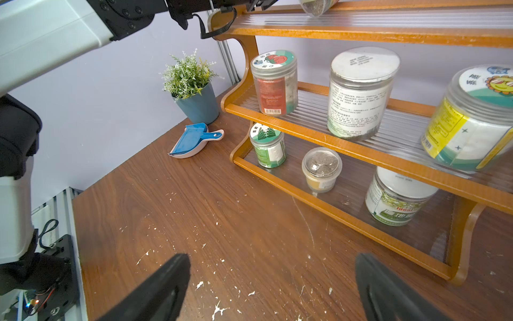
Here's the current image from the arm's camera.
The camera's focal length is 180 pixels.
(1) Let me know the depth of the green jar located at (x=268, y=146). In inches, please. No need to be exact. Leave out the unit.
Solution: 16
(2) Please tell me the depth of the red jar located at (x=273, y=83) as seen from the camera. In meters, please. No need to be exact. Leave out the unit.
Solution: 0.32
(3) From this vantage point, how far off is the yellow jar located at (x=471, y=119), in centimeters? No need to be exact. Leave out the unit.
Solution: 18
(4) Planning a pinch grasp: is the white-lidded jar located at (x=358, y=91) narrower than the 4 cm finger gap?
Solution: No
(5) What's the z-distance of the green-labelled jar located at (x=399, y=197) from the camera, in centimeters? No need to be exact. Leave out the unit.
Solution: 27
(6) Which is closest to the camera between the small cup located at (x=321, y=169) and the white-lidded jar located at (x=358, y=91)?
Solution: white-lidded jar
